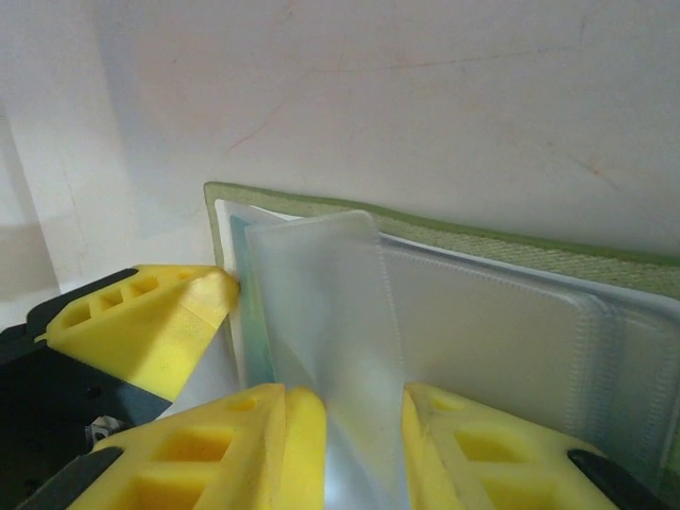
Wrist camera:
How far from the camera would you say the holder seen at (x=510, y=240) is?
(A) 116 millimeters (B) 81 millimeters (C) 167 millimeters
B
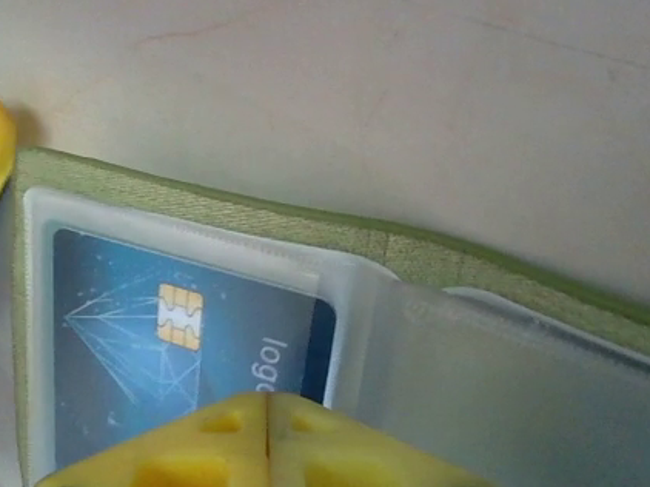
How far from the camera would you say the surface at (x=382, y=74) is?
(A) 11 millimeters (B) 46 millimeters (C) 94 millimeters (D) 22 millimeters
C
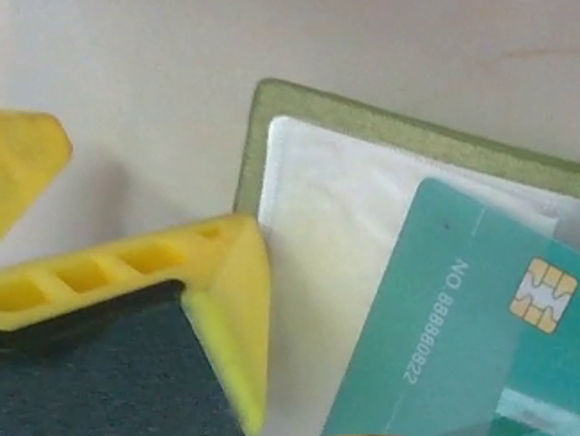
How far from the camera would you say the credit card seen at (x=523, y=347) is?
(A) 31 millimeters (B) 272 millimeters (C) 64 millimeters (D) 132 millimeters
D
